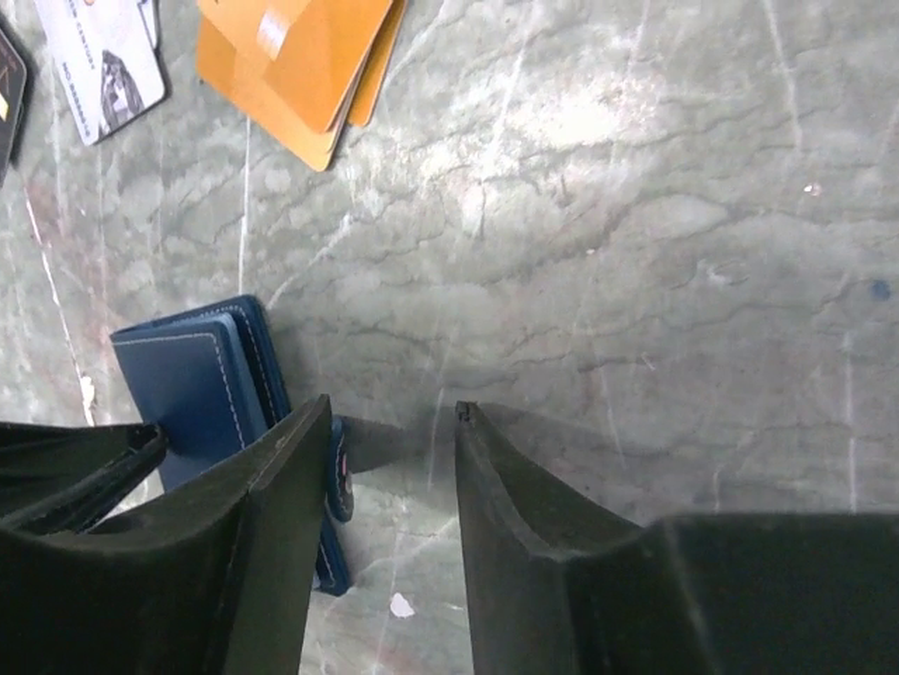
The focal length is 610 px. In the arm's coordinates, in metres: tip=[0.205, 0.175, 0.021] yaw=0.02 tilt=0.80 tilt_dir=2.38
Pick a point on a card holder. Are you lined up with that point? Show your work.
Card holder: pixel (198, 362)
Spot straight below the gripper: (422, 392)
Offset right in the picture ≈ -0.073 m
Offset up in the picture ≈ -0.003 m
Picture right, in the arm's axes = (cos(yaw), sin(yaw)) = (cos(0.02), sin(0.02)) = (1.000, 0.020)
Picture up, in the arm's axes = (-sin(yaw), cos(yaw)) = (-0.020, 1.000)
Move = offset right × picture right + offset up × picture up = -0.073 × (1.000, 0.020) + (-0.003) × (-0.020, 1.000) = (-0.073, -0.004) m
Target = tip + move = (0.205, 0.175) + (-0.073, -0.004) = (0.132, 0.171) m
Distance to move = √((-0.073)² + (-0.004)²) = 0.073 m
Lined up (within 0.02 m)? 0.073 ≥ 0.02, so no
